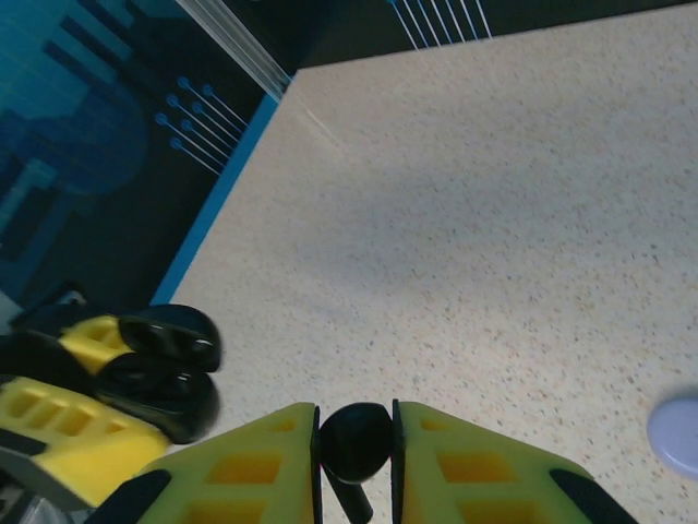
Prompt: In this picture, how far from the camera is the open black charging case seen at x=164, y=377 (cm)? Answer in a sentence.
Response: The camera is 15.7 cm from the open black charging case seen at x=164, y=377.

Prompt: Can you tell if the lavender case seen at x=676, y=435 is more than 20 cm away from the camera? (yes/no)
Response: Yes

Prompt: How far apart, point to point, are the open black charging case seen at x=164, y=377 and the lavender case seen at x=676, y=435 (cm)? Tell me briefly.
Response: About 29.4 cm.

